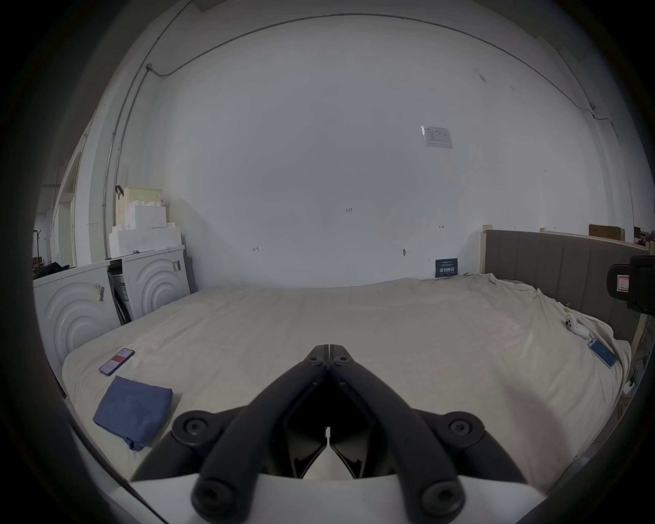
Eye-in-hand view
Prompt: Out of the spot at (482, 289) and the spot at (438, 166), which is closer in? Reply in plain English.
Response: Between the spot at (482, 289) and the spot at (438, 166), the one that comes first in depth is the spot at (482, 289).

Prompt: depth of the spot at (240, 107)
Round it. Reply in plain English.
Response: The spot at (240, 107) lies at roughly 108 cm from the camera.

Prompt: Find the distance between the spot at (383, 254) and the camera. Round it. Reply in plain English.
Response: The spot at (383, 254) appears at a camera distance of 117 cm.

